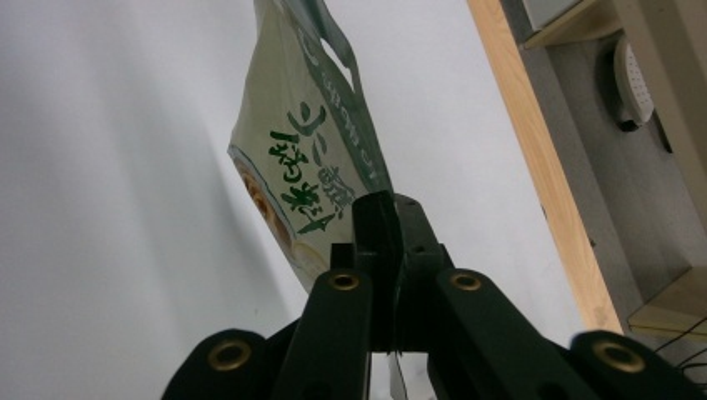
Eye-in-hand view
Estimate the distance that separates pixel column 422, row 230 and the packet near column 309, row 167. Use mm. A rough figure will do. Format: JSON Answer: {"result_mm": 60}
I need to know if the packet near column 309, row 167 is closer than 300 mm to the camera. Format: JSON Answer: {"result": true}
Could you check which is nearer to the camera, pixel column 519, row 207 or pixel column 422, row 230? Format: JSON Answer: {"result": "pixel column 422, row 230"}
Looking at this photo, what's the depth of pixel column 280, row 377, in mm? A rough figure will do. Format: JSON Answer: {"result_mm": 48}
What's the distance from my viewpoint to pixel column 102, row 244, in mm? A rough figure will do. Format: JSON Answer: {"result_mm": 233}
Check if pixel column 364, row 57 is closer to camera than pixel column 491, row 87. Format: JSON Answer: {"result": true}
Find the depth of pixel column 639, row 315. Use mm. A rough figure will do. Format: JSON Answer: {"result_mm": 1374}
From pixel column 519, row 207, how far is pixel column 491, row 87, in mm? A rough figure will do. Format: JSON Answer: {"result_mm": 141}
